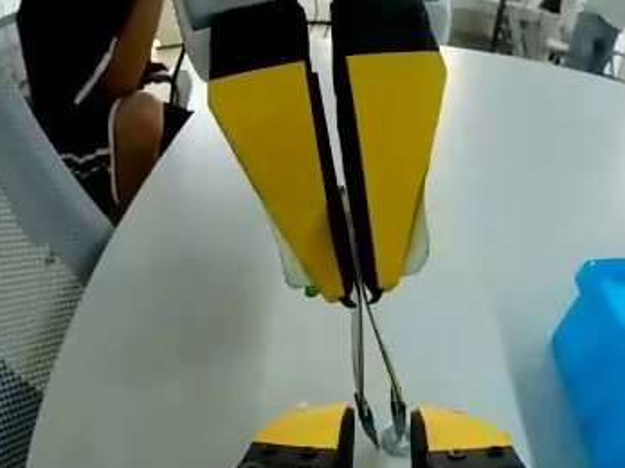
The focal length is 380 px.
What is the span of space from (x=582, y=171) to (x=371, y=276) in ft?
1.104

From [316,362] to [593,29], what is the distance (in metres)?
2.266

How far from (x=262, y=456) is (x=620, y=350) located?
133 millimetres

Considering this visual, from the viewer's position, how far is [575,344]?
0.140 metres

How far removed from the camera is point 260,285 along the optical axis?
0.210 metres

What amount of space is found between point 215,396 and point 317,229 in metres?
0.127

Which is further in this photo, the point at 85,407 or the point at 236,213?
the point at 236,213

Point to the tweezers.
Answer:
(366, 357)

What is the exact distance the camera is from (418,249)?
0.072 m

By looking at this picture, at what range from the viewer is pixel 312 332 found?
18.5 centimetres

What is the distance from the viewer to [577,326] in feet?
0.458

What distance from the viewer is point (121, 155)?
0.642 metres

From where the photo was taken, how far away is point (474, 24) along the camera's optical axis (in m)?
1.860

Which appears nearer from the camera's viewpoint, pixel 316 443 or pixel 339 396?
pixel 316 443

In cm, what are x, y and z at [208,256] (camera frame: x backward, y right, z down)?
(-22.8, -6.4, 1.3)

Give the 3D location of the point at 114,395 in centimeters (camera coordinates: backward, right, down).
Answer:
(-15.9, -10.1, 7.7)

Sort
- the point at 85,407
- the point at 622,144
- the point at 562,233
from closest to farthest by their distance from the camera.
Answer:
1. the point at 85,407
2. the point at 562,233
3. the point at 622,144

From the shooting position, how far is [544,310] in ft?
0.598
